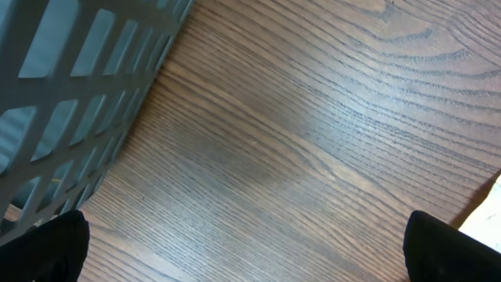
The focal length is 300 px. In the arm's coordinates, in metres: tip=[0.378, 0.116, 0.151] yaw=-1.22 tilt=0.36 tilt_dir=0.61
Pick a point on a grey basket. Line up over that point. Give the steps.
Grey basket: pixel (29, 27)
Where the gripper would land: (259, 142)
Gap right in the image ≈ -0.053 m
Gap up in the image ≈ 0.059 m
Image right, in the arm's axes = (cos(yaw), sin(yaw)) = (cos(-1.22), sin(-1.22)) = (0.344, -0.939)
Image up, in the arm's axes = (-sin(yaw), cos(yaw)) = (0.939, 0.344)
Move = gap right × image right + gap up × image up = -0.053 × (0.344, -0.939) + 0.059 × (0.939, 0.344) = (0.037, 0.070) m
New position = tip + move = (0.378, 0.116) + (0.037, 0.070) = (0.415, 0.186) m
Distance to move = √(0.037² + 0.070²) = 0.079 m
Already lined up (within 0.02 m)? 0.079 ≥ 0.02, so no
